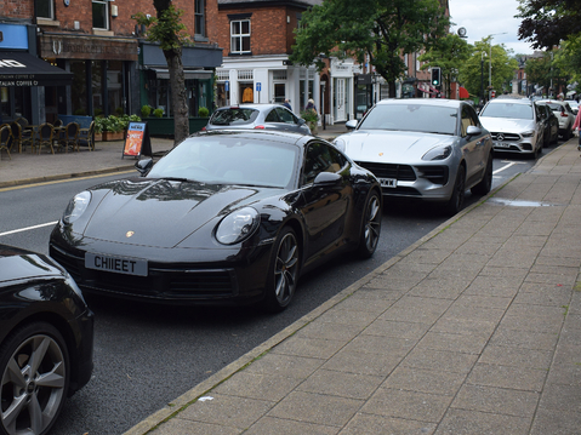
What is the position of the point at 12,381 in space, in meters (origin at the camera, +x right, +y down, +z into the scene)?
(-1.31, 0.77, 3.55)

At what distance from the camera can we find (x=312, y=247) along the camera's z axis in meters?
6.93

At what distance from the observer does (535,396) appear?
4370mm

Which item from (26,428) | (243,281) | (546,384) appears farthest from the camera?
(243,281)

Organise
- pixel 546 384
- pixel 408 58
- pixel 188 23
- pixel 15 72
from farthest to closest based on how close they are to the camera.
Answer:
pixel 408 58, pixel 188 23, pixel 15 72, pixel 546 384

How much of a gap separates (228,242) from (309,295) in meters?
1.53

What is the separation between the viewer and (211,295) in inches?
225

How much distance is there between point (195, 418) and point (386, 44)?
41.0 metres

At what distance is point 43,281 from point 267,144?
393 cm

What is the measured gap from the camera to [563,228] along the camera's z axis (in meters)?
10.3

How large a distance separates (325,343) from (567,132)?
33246 millimetres

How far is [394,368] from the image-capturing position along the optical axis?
15.8 ft

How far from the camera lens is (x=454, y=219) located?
35.9ft

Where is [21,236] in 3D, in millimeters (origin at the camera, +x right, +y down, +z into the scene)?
(-3357, 242, 9425)

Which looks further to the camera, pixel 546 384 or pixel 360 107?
pixel 360 107

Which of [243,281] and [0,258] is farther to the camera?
[243,281]

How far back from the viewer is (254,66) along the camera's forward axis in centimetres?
4775

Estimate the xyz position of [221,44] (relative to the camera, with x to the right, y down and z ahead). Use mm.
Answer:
(-4435, -11115, 49017)

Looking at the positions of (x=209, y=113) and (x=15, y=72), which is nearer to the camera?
(x=15, y=72)

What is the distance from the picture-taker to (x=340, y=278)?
776cm

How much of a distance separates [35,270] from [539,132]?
75.7 ft

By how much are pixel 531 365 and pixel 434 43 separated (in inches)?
1568

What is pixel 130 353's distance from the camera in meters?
5.24
